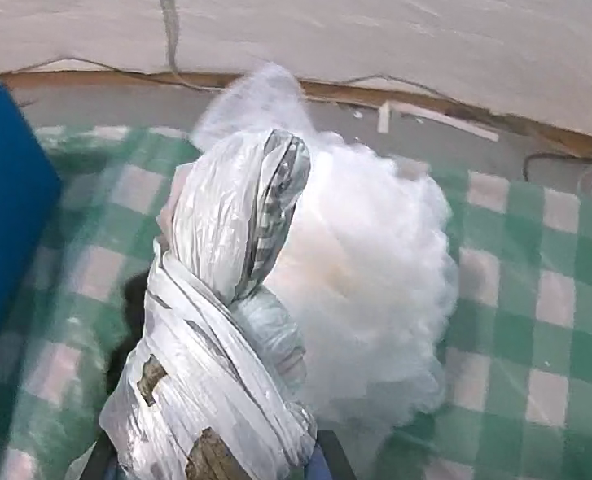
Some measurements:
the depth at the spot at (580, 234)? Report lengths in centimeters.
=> 32.7
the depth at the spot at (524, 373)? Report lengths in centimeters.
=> 28.6
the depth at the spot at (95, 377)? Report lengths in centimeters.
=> 26.2
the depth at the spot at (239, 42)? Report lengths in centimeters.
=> 89.3
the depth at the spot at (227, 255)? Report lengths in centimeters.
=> 11.5
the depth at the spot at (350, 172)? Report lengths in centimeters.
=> 21.1
